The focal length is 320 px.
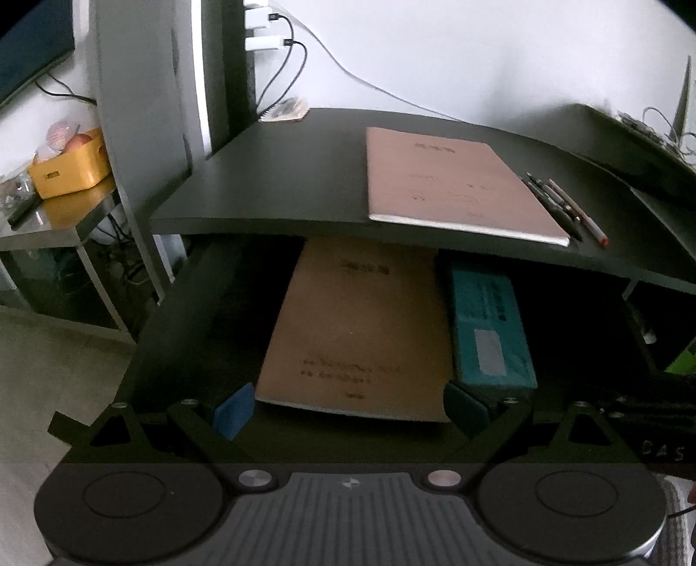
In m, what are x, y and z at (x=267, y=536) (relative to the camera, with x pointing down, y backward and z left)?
(0.038, -0.042, 0.014)

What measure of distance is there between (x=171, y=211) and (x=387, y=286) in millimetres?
259

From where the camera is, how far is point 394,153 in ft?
1.147

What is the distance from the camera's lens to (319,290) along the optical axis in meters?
0.374

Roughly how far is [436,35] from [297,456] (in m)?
0.729

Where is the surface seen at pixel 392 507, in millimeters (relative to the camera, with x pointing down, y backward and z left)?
(37, -50, -7)

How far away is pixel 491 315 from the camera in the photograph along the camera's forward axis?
0.348 metres

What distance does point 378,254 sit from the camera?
0.425 meters

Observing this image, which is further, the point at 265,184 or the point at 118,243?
the point at 118,243

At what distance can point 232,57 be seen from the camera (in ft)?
1.402

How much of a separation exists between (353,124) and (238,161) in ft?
0.758

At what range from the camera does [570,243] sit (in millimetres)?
275

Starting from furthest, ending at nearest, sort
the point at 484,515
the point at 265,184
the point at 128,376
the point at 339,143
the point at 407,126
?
the point at 407,126
the point at 339,143
the point at 265,184
the point at 128,376
the point at 484,515

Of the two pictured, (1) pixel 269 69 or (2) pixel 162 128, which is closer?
(2) pixel 162 128

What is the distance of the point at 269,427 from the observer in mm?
274

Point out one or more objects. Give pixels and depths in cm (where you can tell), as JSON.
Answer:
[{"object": "teal box", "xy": [490, 322], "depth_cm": 34.2}, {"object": "yellow bin", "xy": [71, 168]}, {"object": "grey upright panel", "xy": [143, 109], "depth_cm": 39.8}, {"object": "brown notebook", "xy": [361, 327], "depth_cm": 34.1}, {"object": "dark drawer", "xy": [182, 331], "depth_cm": 27.8}]

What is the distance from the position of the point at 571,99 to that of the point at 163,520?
863 mm

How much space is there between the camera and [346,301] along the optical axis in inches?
14.37
